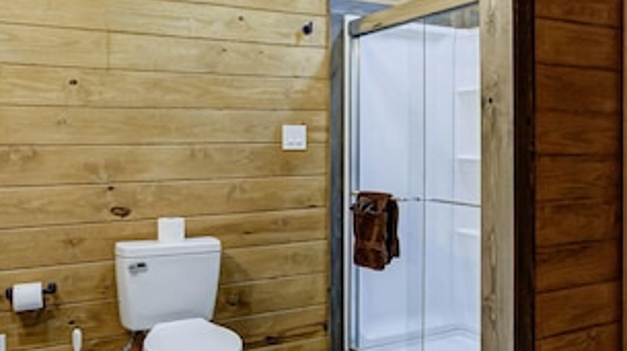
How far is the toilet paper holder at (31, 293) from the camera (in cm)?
262.1
